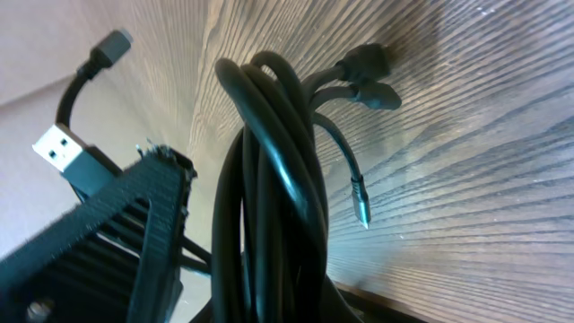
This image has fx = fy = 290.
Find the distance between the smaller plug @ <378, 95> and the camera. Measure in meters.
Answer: 0.152 m from the camera.
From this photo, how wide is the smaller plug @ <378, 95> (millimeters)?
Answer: Best guess: 14 mm.
